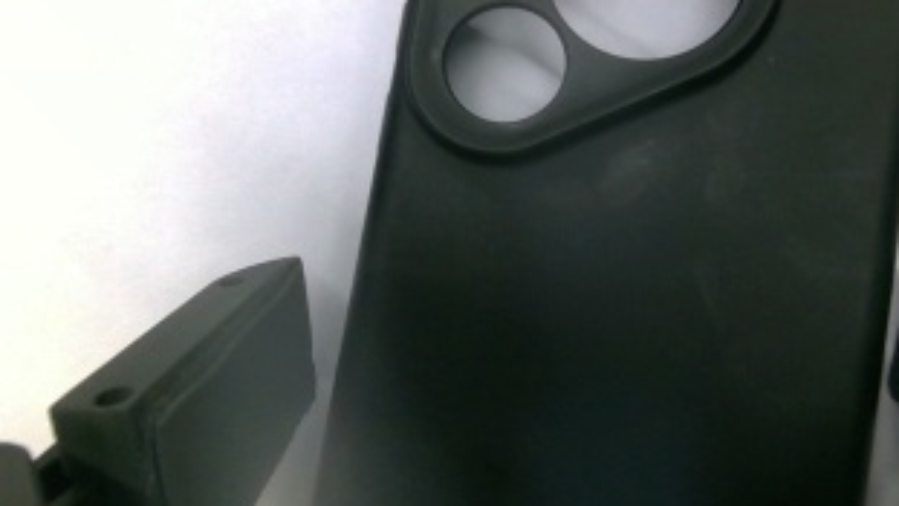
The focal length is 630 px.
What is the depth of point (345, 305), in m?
0.106
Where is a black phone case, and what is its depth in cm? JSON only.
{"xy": [608, 380], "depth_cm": 8.1}
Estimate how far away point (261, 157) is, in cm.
10.8
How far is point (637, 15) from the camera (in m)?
0.103
